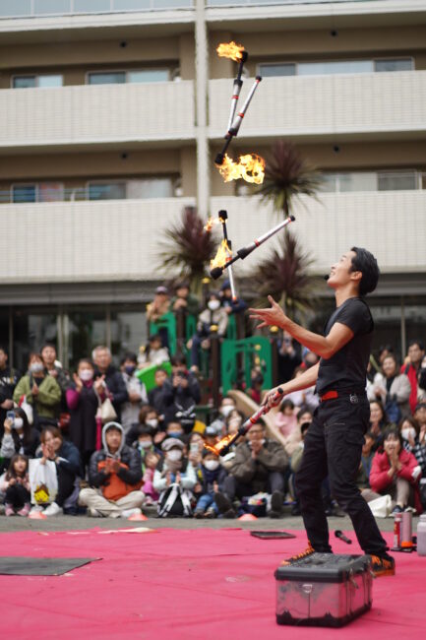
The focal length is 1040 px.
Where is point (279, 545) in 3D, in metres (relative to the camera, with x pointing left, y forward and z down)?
(-0.49, 7.52, 1.64)

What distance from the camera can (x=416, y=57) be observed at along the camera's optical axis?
73.4 feet

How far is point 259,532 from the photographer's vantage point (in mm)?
8453

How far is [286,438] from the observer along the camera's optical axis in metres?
12.6

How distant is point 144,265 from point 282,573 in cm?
1702

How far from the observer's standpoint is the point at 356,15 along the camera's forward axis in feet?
71.2

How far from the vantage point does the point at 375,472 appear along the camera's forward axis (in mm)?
10375

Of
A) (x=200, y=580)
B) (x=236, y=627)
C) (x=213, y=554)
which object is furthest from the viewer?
(x=213, y=554)

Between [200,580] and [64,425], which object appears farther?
[64,425]

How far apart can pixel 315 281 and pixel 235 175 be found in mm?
9955

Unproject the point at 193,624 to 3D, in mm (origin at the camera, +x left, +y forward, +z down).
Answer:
(81, 4266, 1254)

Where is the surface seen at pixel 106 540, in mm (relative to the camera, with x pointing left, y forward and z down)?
(826, 8055, 1709)

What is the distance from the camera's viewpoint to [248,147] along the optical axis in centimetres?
2211

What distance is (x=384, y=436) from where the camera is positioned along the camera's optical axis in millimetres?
10297

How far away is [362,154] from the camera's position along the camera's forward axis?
2197cm

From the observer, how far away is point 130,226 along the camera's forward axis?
69.9 feet

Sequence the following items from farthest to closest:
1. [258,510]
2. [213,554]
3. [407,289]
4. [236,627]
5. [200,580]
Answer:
[407,289], [258,510], [213,554], [200,580], [236,627]

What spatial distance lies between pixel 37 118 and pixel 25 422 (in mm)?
12040

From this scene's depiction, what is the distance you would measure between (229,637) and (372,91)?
18.6 m

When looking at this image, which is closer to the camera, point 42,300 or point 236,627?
point 236,627

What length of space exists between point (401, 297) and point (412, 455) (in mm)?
11511

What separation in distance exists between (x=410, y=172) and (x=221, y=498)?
13022 millimetres
